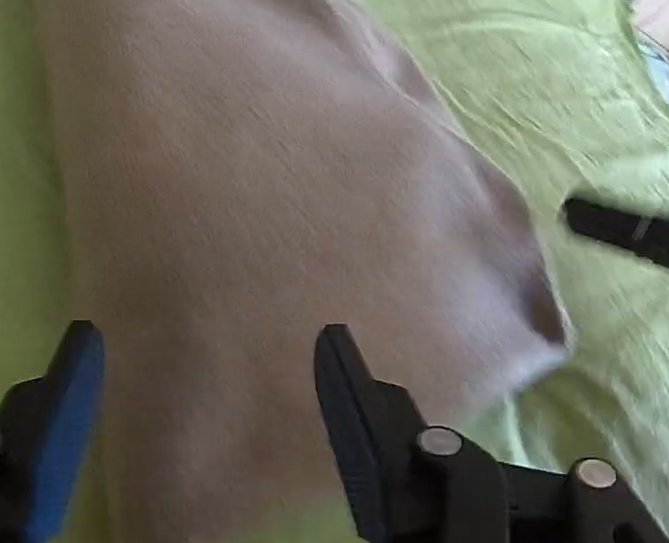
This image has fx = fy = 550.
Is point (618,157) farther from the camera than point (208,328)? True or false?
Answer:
true
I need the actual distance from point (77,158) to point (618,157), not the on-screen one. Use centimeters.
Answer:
50.4 centimeters
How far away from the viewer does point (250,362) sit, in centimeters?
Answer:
15.2 centimeters
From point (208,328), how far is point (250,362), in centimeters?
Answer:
1.6 centimeters
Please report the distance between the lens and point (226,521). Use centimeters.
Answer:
14.2 centimeters
